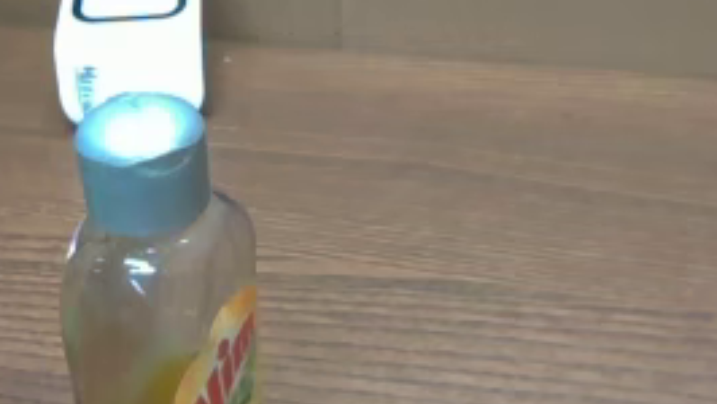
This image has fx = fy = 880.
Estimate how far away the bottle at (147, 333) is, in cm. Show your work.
Physical size ≈ 4.7 cm
Edges: (66, 341), (254, 324)
Size in pixels = √((254 − 66)² + (341 − 324)²) = 189 px
Depth = focal length × physical size ÷ size in pixels = 880 × 4.7 ÷ 189 = 21.9 cm
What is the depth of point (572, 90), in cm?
58.9
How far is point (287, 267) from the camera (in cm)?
41.9
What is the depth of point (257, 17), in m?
0.67
